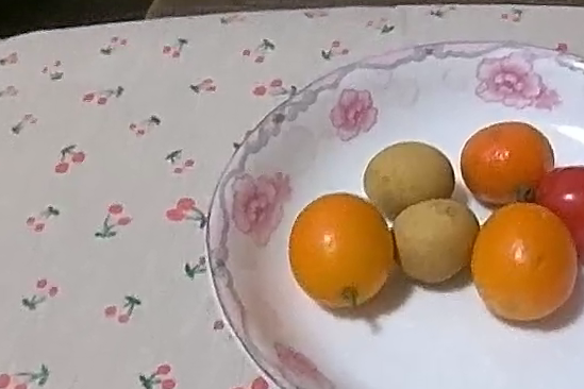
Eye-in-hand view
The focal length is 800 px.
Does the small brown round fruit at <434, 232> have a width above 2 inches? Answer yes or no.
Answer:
No
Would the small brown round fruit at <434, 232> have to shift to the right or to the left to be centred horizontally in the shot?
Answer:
left
